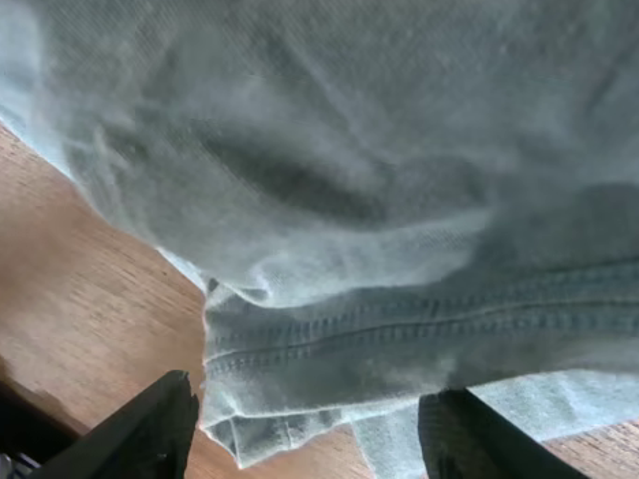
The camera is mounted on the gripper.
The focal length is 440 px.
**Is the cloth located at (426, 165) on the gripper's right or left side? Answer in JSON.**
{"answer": "right"}

